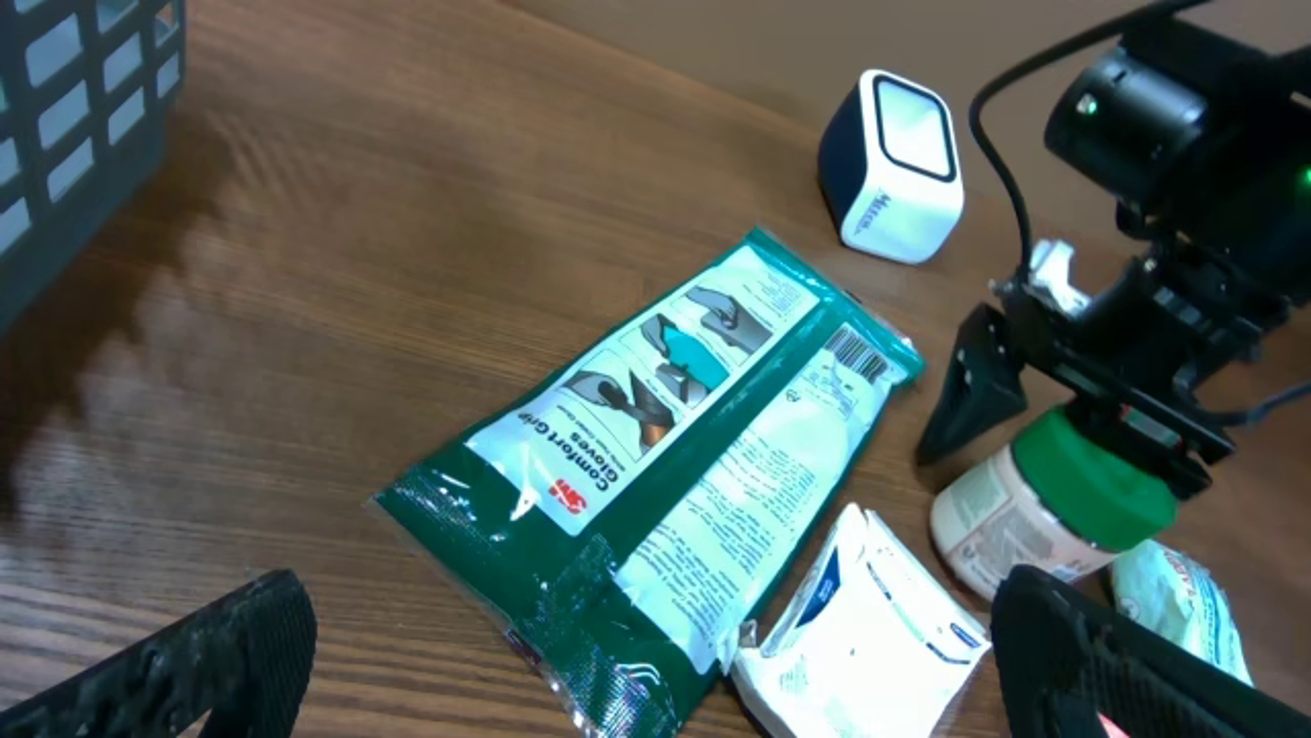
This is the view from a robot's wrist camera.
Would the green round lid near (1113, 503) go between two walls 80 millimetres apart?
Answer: yes
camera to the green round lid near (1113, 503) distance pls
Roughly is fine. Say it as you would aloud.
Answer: two hundred eighty-five millimetres
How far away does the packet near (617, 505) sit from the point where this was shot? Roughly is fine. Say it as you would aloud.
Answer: two hundred seventy-three millimetres
